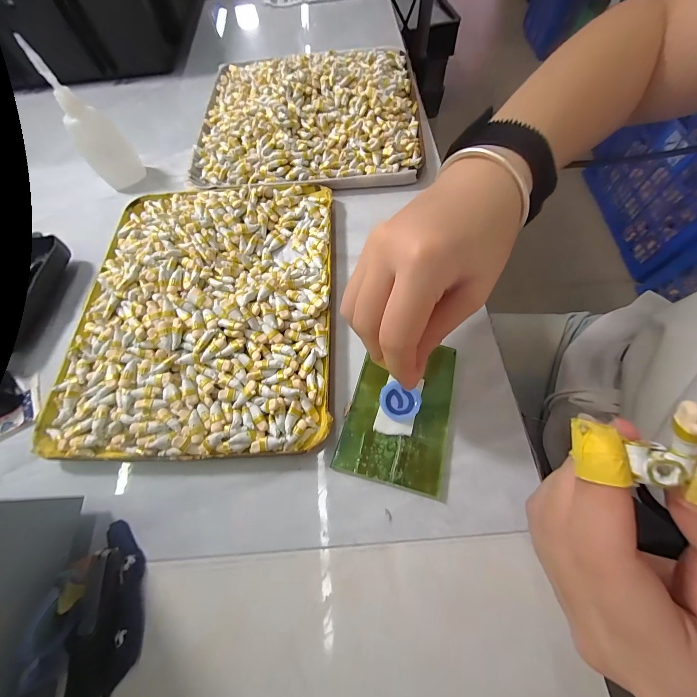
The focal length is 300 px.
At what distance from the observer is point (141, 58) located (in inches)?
15.40

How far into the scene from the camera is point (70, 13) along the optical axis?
34.1 centimetres

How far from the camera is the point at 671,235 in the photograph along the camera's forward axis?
0.97 meters

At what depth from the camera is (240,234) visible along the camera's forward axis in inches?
10.27

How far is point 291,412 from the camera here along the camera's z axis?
7.79 inches

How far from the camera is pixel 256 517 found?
0.19 m

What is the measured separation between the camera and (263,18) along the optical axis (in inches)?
18.94

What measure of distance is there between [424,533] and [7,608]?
0.704 ft

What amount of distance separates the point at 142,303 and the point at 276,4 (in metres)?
0.57

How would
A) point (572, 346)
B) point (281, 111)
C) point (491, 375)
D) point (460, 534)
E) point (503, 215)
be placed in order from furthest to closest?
point (572, 346), point (281, 111), point (491, 375), point (460, 534), point (503, 215)

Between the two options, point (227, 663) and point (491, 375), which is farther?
point (491, 375)

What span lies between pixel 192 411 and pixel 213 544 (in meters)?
0.08

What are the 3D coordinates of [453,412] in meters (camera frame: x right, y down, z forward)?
(0.073, 0.044, 0.208)

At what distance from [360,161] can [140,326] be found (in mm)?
248

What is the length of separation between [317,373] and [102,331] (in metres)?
0.17

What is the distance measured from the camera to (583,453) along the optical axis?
0.10 meters

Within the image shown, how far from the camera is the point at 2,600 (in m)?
0.15

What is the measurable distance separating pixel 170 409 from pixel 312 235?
0.585 ft

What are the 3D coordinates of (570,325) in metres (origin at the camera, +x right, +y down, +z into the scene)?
(0.305, -0.031, 0.410)

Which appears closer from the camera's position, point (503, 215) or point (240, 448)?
point (503, 215)

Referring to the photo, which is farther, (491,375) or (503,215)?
(491,375)

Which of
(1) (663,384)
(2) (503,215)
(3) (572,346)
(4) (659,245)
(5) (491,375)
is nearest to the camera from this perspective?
(2) (503,215)

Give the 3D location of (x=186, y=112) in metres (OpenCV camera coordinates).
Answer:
(-0.202, -0.294, 0.373)
